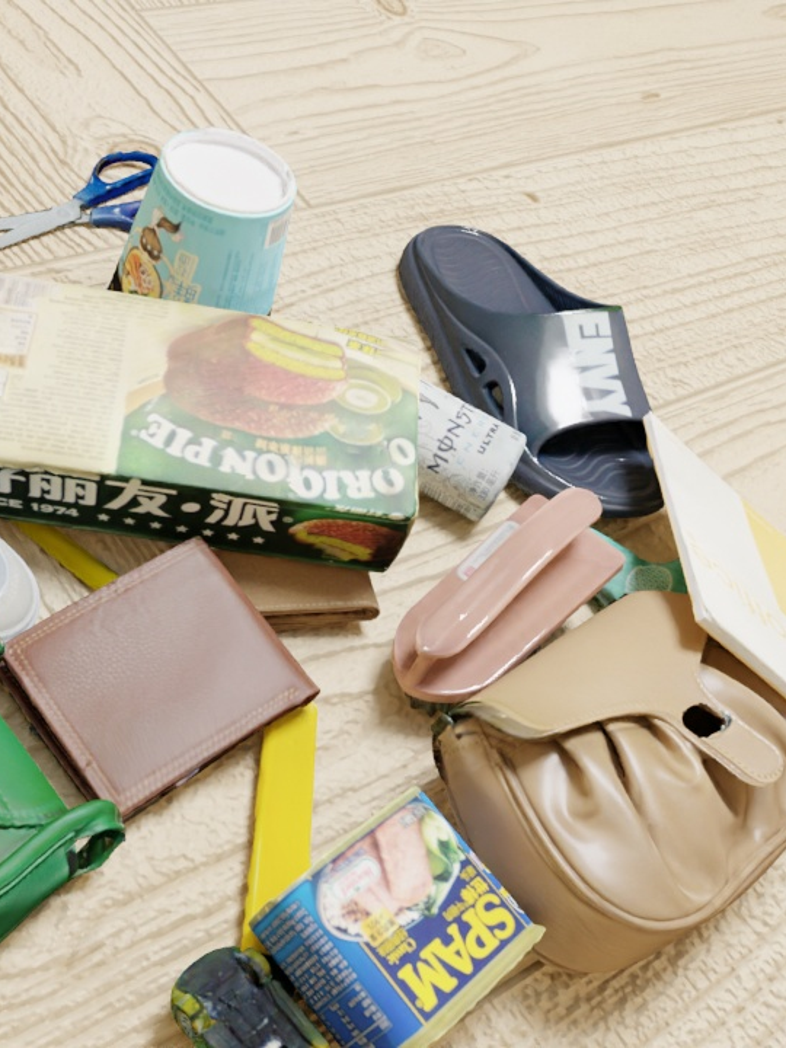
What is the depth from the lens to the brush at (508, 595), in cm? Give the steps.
Edge pixels: (404, 693), (602, 509)
True span across the view ≈ 14.0 cm
Span in the image = √((602 − 404)² + (693 − 509)²) = 270 px
Focal length ≈ 1340 px
Distance from the camera = focal length × true span / span in the image = 1340 × 14.0 / 270 = 69.5 cm
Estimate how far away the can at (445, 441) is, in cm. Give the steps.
Edge pixels: (319, 331), (514, 471)
True span across the view ≈ 14.0 cm
Span in the image = √((514 − 319)² + (471 − 331)²) = 240 px
Distance from the camera = focal length × true span / span in the image = 1340 × 14.0 / 240 = 78.2 cm
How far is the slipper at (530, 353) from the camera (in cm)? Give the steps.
Edge pixels: (476, 229), (620, 517)
True span across the view ≈ 20.4 cm
Span in the image = √((620 − 476)² + (517 − 229)²) = 322 px
Distance from the camera = focal length × true span / span in the image = 1340 × 20.4 / 322 = 84.9 cm
